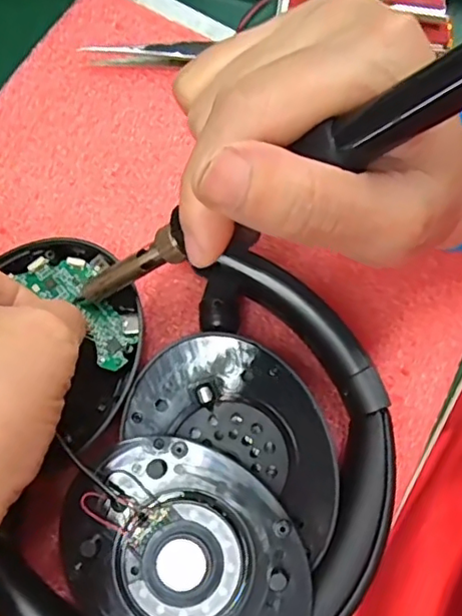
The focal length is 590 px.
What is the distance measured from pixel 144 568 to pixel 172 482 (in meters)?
0.028

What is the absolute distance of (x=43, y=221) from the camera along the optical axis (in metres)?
0.250

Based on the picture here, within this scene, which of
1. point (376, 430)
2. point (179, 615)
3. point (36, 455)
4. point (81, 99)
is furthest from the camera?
point (81, 99)

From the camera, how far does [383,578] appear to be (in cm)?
30.1

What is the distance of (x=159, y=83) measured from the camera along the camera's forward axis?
0.875 feet

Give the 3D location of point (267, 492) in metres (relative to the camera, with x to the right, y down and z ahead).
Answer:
(0.012, 0.061, 0.194)

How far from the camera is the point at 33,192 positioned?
0.252 meters

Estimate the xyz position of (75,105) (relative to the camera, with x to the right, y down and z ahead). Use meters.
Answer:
(-0.069, -0.090, 0.262)

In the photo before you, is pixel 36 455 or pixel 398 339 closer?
pixel 36 455

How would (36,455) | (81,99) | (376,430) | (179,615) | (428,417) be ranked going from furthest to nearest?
(81,99) → (428,417) → (376,430) → (179,615) → (36,455)

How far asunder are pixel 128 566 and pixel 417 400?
128 millimetres

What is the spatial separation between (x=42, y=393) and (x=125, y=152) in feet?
0.468

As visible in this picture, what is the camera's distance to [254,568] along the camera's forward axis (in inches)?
7.48

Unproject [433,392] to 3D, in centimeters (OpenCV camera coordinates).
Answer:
(8.3, 3.5, 24.0)

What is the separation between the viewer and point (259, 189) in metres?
0.133

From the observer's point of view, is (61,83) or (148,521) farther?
(61,83)

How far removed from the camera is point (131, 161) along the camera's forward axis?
257mm

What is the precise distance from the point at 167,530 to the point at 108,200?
0.452 ft

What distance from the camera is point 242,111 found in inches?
5.53

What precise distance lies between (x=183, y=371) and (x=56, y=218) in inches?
3.61

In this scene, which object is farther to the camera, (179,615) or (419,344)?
(419,344)

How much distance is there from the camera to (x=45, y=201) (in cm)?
25.2

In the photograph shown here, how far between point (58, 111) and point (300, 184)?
0.168 m
